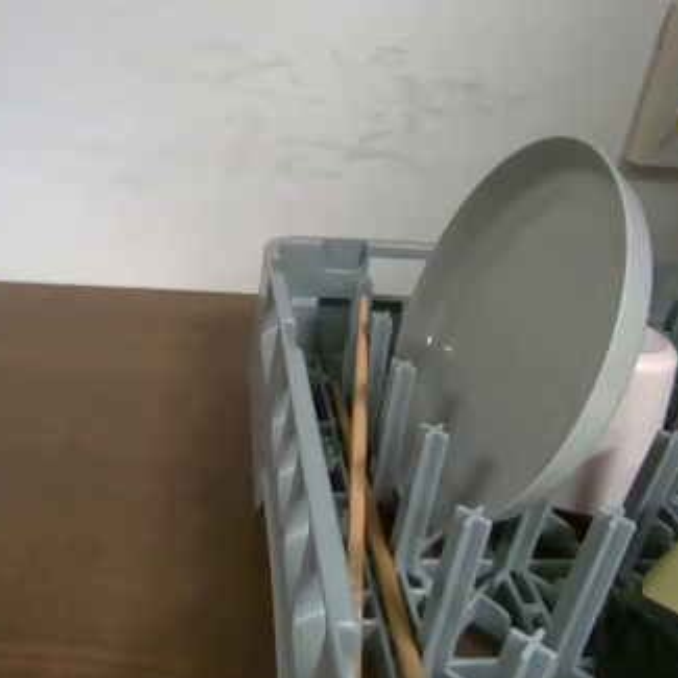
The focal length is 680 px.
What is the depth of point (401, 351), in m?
0.384
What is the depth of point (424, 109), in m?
0.547
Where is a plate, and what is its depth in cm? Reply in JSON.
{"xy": [522, 326], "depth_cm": 32.1}
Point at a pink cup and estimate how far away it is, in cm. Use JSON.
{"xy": [593, 491], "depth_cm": 33.8}
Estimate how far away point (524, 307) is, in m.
0.322
